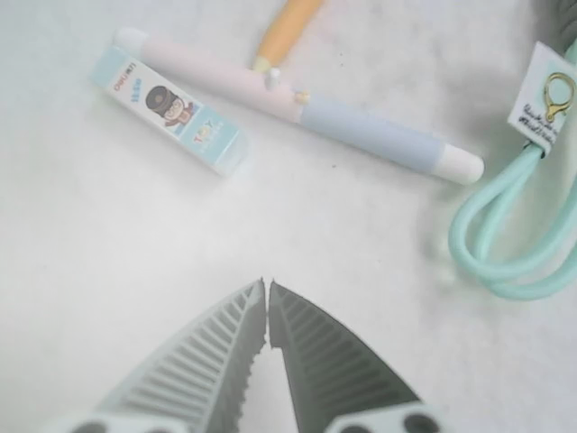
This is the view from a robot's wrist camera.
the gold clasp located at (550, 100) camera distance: 15.0 centimeters
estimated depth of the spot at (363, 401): 8.4 centimeters
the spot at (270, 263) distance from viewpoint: 16.7 centimeters
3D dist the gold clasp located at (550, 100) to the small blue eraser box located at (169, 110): 14.5 centimeters
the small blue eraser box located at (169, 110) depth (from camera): 16.4 centimeters
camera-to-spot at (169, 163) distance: 17.8 centimeters
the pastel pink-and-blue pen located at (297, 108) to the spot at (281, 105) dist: 0.7 centimeters
